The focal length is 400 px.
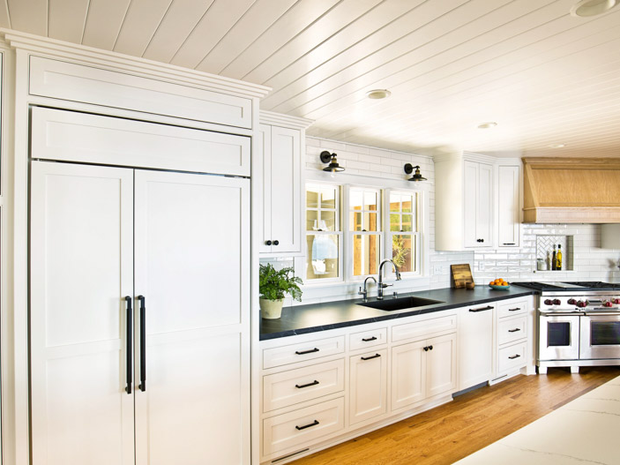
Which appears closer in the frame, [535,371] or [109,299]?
[109,299]

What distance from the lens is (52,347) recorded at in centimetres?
185

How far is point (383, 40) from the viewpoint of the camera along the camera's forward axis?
75.1 inches

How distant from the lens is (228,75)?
2314 millimetres

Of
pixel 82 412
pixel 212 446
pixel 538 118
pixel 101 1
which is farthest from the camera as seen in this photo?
pixel 538 118

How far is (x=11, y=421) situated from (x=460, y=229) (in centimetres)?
402

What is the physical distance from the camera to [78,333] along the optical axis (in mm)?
1913

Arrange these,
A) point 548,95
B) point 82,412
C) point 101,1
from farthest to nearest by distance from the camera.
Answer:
point 548,95
point 82,412
point 101,1

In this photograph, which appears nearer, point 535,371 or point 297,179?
point 297,179

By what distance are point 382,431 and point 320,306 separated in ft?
3.53

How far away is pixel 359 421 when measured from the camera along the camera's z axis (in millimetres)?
2980

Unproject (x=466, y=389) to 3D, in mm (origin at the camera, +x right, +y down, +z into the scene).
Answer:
(1500, 1514, 3951)

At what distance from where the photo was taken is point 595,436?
0.98m

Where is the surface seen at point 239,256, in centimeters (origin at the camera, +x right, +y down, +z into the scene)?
(-42, 14, 240)

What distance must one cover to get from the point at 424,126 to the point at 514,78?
1031 mm

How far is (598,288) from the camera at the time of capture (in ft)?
15.2

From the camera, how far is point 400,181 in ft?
14.1

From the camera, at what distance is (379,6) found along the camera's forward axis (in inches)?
64.3

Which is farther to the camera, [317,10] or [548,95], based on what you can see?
[548,95]

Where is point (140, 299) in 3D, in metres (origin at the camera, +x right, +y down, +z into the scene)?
(-0.87, 0.34, 2.03)

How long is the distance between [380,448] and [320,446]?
1.43 feet

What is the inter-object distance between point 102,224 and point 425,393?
284cm

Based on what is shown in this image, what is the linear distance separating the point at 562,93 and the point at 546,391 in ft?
9.42
